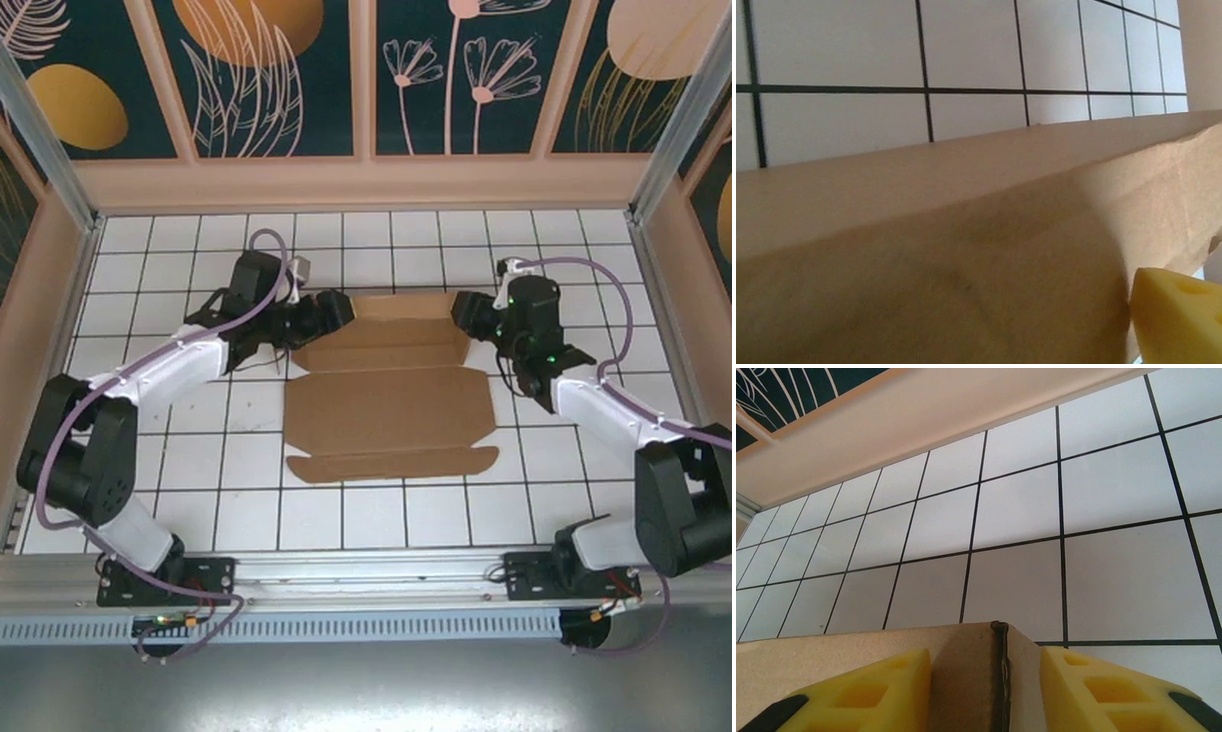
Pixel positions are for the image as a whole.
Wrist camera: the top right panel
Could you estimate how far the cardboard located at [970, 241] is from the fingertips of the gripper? 32 millimetres
